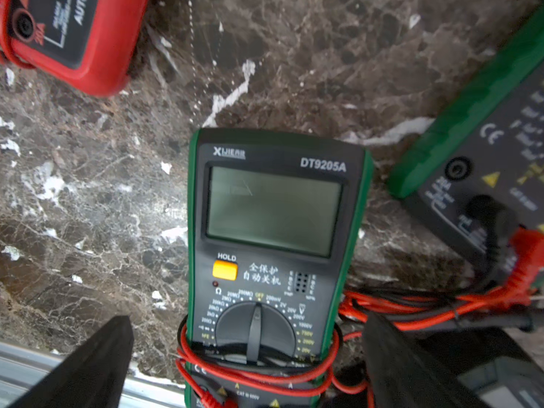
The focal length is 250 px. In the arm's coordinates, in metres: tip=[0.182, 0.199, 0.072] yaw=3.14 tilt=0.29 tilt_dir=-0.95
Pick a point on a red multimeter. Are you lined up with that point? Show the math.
Red multimeter: at (71, 17)
Spot straight below the gripper: (258, 280)
Gap right in the image ≈ -0.080 m
Gap up in the image ≈ 0.114 m
Image right, in the arm's axes = (cos(yaw), sin(yaw)) = (cos(3.14), sin(3.14)) = (-1.000, 0.002)
Image up, in the arm's axes = (-sin(yaw), cos(yaw)) = (-0.002, -1.000)
Move = gap right × image right + gap up × image up = -0.080 × (-1.000, 0.002) + 0.114 × (-0.002, -1.000) = (0.080, -0.114) m
Target = tip + move = (0.182, 0.199) + (0.080, -0.114) = (0.262, 0.085) m
Distance to move = √(0.080² + (-0.114)²) = 0.139 m
Lined up (within 0.02 m)? 0.139 ≥ 0.02, so no
